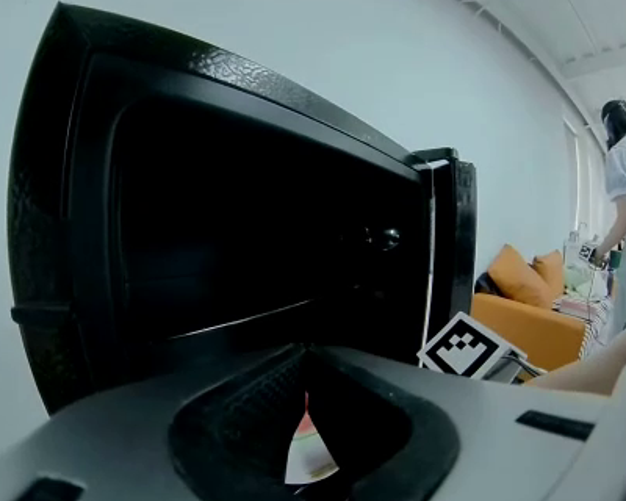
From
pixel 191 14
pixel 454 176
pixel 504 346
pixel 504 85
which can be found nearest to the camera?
pixel 504 346

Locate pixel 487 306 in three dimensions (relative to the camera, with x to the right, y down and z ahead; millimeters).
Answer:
(1098, 371, 1310)

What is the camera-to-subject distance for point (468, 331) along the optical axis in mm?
207

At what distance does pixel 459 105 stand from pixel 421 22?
534mm

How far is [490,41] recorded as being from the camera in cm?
114.7

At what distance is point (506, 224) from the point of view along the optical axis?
1.401m

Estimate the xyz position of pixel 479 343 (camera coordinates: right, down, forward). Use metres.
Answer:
(0.155, 0.090, 0.192)

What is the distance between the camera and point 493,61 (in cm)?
117.2

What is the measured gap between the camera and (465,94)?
3.600 ft

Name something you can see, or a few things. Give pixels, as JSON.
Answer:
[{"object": "fridge", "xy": [237, 232]}]

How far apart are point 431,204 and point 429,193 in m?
0.014

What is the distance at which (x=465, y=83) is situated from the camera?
1087 mm

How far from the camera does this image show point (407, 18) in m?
0.886

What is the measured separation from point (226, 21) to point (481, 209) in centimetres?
162.7

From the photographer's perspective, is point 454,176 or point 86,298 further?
point 454,176

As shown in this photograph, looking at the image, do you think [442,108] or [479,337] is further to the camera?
[442,108]

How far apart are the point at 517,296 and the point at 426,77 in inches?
59.19

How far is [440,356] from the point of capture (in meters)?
0.214
